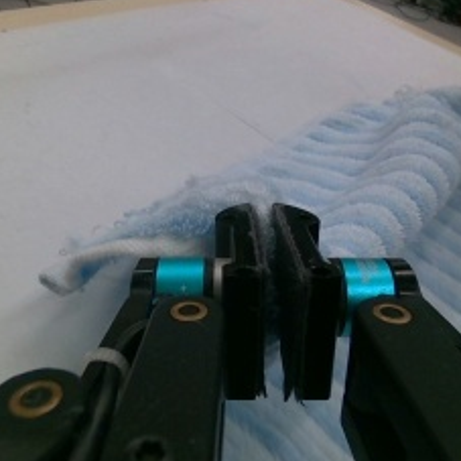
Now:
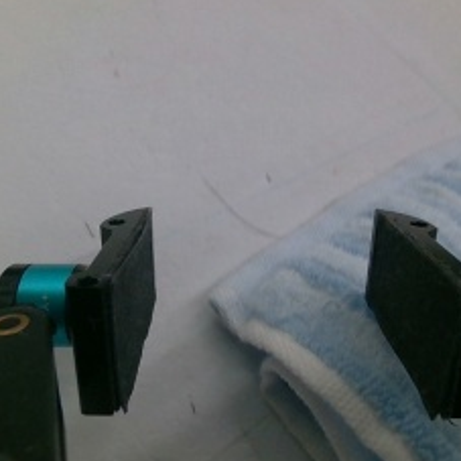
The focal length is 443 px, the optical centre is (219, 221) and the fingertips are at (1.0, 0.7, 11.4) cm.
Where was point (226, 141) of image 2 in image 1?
[85, 212]
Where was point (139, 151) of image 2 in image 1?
[8, 232]
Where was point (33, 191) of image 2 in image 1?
out of view
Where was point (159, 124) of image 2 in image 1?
[27, 208]
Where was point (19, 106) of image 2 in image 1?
out of view
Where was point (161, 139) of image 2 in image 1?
[28, 219]
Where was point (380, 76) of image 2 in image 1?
[223, 138]
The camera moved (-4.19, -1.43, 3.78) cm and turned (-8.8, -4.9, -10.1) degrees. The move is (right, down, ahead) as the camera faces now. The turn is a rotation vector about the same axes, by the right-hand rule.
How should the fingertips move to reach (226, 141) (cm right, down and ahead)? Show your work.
Match in image 1: (85, 212)
Lens distortion: small
With the camera's turn undone = (85, 212) rotated by (8.8, 4.9, 10.1) degrees = (133, 124)
Disparity in x = 133 - 226 = -93 px
Pixels from centre = 133 - 219 = -86 px
Depth = (focal length * move right - pixels from centre * move ahead) / disparity = (443 * (-4.19) - (-86) * 3.78) / (-93) = (-1856.17 - (-325.08)) / (-93) = -1531.09 / (-93) = 16.5 cm
Right of the camera = (x - centre x) * depth / focal length = (226 - 219) * 16.5 / 443 = 0.3 cm
Down from the camera = (y - centre y) * depth / focal length = (141 - 221) * 16.5 / 443 = -3.0 cm
Offset = (right, down, depth) - fingertips = (0.3, -3.0, 16.5) - (1.0, 0.7, 11.4) = (-0.7, -3.7, 5.1) cm
Between the fingers? no
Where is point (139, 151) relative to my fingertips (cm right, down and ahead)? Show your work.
Match in image 1: (8, 232)
Lens distortion: small
With the camera's turn undone = (8, 232) rotated by (8.8, 4.9, 10.1) degrees = (57, 132)
Disparity in x = 57 - 139 = -82 px
Pixels from centre = 57 - 219 = -162 px
Depth = (focal length * move right - pixels from centre * move ahead) / disparity = (443 * (-4.19) - (-162) * 3.78) / (-82) = (-1856.17 - (-612.36)) / (-82) = -1243.81 / (-82) = 15.2 cm
Right of the camera = (x - centre x) * depth / focal length = (139 - 219) * 15.2 / 443 = -2.7 cm
Down from the camera = (y - centre y) * depth / focal length = (151 - 221) * 15.2 / 443 = -2.4 cm
Offset = (right, down, depth) - fingertips = (-2.7, -2.4, 15.2) - (1.0, 0.7, 11.4) = (-3.7, -3.1, 3.8) cm
Between the fingers? no
